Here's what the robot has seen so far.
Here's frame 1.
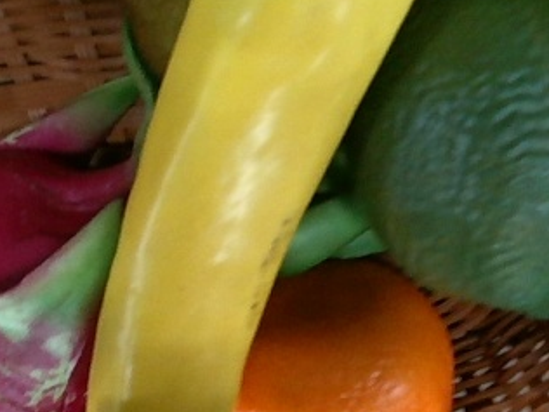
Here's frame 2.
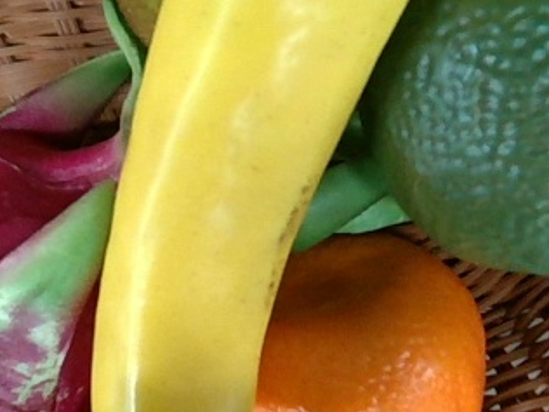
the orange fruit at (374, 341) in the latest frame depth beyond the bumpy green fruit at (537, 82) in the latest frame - 48 millimetres
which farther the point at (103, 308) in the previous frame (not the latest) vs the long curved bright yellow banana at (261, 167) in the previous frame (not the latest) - The point at (103, 308) in the previous frame (not the latest)
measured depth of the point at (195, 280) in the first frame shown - 144 millimetres
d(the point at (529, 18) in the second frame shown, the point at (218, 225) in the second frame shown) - 62 millimetres
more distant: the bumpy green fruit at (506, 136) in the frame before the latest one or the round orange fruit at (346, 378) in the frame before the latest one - The round orange fruit
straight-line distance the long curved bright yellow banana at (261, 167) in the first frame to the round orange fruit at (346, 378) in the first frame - 69 millimetres
